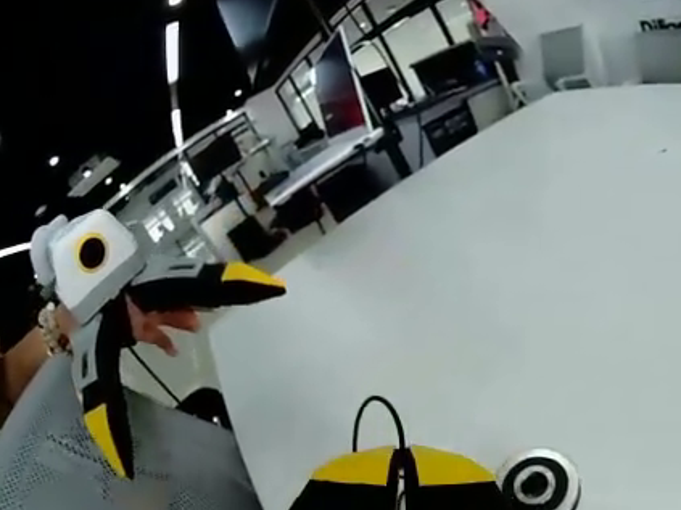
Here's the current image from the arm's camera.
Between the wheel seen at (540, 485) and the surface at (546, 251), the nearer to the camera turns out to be the wheel seen at (540, 485).
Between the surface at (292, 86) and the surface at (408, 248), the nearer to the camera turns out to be the surface at (408, 248).
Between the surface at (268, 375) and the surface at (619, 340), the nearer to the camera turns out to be the surface at (619, 340).
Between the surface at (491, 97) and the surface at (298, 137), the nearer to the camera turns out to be the surface at (491, 97).
